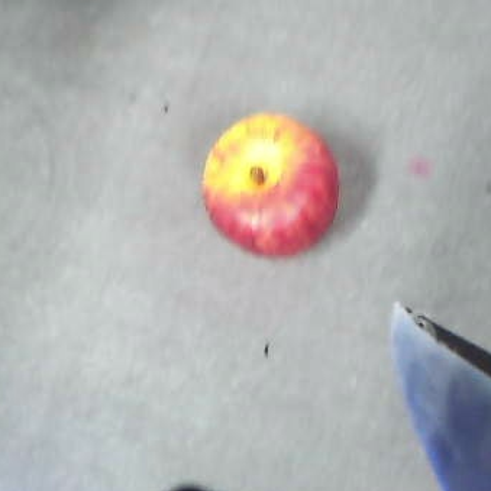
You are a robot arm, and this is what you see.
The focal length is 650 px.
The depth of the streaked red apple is 12.8 inches.
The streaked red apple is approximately 2.8 inches in width.
